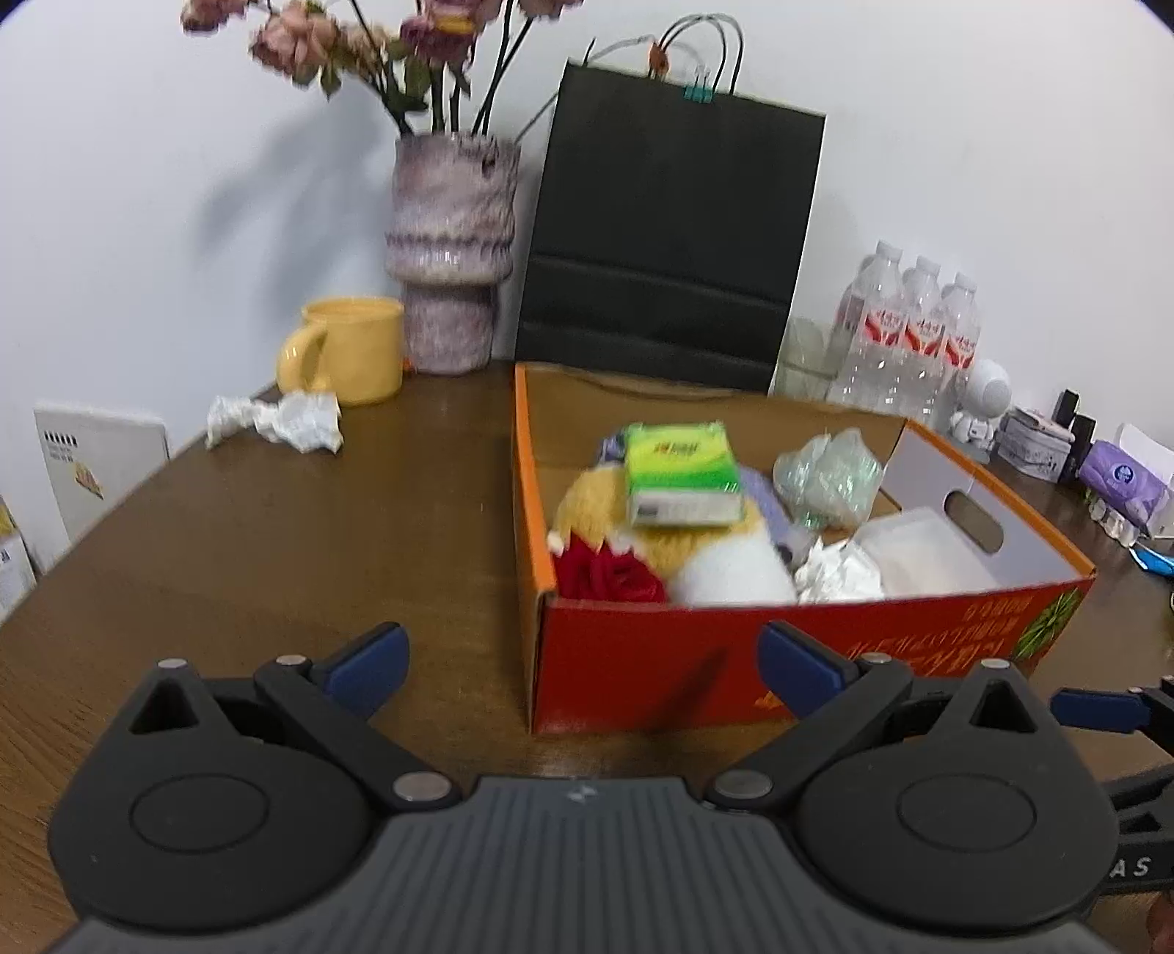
Prompt: Answer farther or closer: relative to the camera, which way must the yellow mug move to reach the green tissue pack?
Response: Closer.

Prompt: Relative to the yellow mug, which way is the green tissue pack in the photo: right or left?
Response: Right.

Prompt: Is the orange-red cardboard box at [605, 667] to the left or right of the yellow mug in the image?
Response: Right.

Prompt: Is the green tissue pack narrow enough for gripper fingers that max out at 9.5 centimeters? Return a boolean.
Response: True

